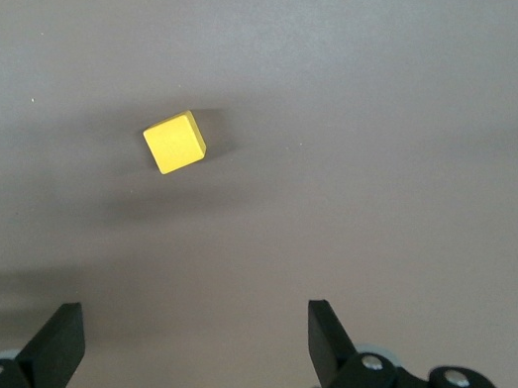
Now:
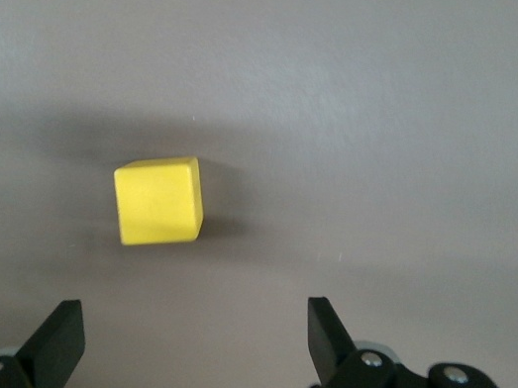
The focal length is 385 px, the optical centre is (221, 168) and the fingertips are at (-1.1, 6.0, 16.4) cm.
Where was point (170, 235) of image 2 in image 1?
[189, 160]
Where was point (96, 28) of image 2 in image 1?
[100, 48]
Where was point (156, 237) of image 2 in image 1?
[181, 164]
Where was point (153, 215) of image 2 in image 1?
[174, 151]
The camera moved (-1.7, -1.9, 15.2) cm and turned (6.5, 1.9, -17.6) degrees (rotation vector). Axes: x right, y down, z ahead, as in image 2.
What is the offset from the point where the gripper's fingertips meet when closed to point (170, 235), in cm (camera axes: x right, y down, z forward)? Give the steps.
In image 1: (189, 160)
Lens distortion: small
With the camera's turn undone = (189, 160) rotated by (-6.5, -1.9, 17.6) degrees = (173, 192)
Shift in y = 192 - 235 = -43 px
Pixels from centre = 192 - 168 = 24 px
Depth = (focal length × move down - pixels from centre × move ahead) / shift = (385 × (-1.9) - 24 × 15.2) / (-43) = (-731.5 - 364.8) / (-43) = -1096.3 / (-43) = 25.5 cm
Right of the camera = (x - centre x) × depth / focal length = (170 - 221) × 25.5 / 385 = -3.4 cm
Down from the camera = (y - centre y) × depth / focal length = (235 - 168) × 25.5 / 385 = 4.4 cm
Offset = (right, down, depth) - fingertips = (-3.4, 4.4, 25.5) - (-1.1, 6.0, 16.4) = (-2.3, -1.6, 9.1) cm
Would the fingertips close on that exact spot? no
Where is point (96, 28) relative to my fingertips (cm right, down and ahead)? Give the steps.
In image 1: (100, 48)
Lens distortion: small
With the camera's turn undone = (100, 48) rotated by (-6.5, -1.9, 17.6) degrees = (125, 61)
Shift in y = 61 - 28 = 33 px
Pixels from centre = 61 - 168 = -107 px
Depth = (focal length × move down - pixels from centre × move ahead) / shift = (385 × (-1.9) - (-107) × 15.2) / 33 = (-731.5 - (-1626.4)) / 33 = 894.9 / 33 = 27.1 cm
Right of the camera = (x - centre x) × depth / focal length = (96 - 221) × 27.1 / 385 = -8.8 cm
Down from the camera = (y - centre y) × depth / focal length = (28 - 168) × 27.1 / 385 = -9.9 cm
Offset = (right, down, depth) - fingertips = (-8.8, -9.9, 27.1) - (-1.1, 6.0, 16.4) = (-7.7, -15.9, 10.7) cm
Would the fingertips close on that exact spot? no
